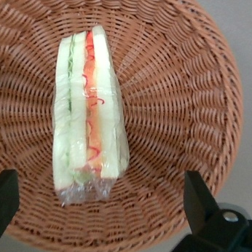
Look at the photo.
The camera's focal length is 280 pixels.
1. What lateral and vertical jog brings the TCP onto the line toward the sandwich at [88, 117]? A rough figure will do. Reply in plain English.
Centering the claw on the sandwich at [88, 117] means moving it 1 cm left and 2 cm up.
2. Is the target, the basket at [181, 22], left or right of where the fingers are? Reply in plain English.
With respect to the fingers, the basket at [181, 22] is located on the right.
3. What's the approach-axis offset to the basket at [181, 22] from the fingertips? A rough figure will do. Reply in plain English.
Counting only the direction the gripper points, the basket at [181, 22] is ahead of the jaw tips by 12 cm.
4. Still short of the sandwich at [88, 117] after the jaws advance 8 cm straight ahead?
no
